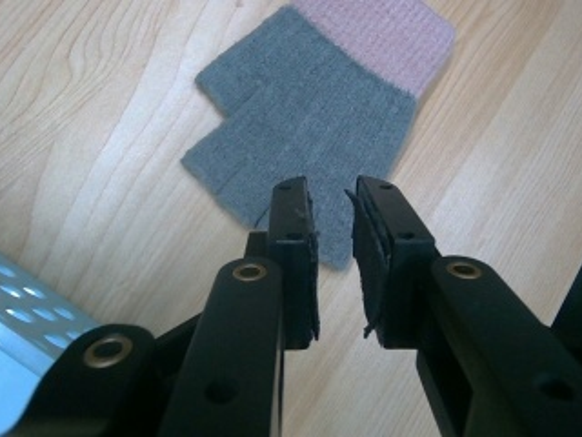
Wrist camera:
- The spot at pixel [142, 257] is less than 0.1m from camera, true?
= No.
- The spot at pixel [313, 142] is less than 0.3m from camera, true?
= Yes.
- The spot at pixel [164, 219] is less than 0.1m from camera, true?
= No.
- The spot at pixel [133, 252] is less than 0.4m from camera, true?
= Yes.
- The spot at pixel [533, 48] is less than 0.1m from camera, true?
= No.
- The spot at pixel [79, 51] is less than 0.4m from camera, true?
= Yes.
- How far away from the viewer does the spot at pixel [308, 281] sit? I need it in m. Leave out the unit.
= 0.086
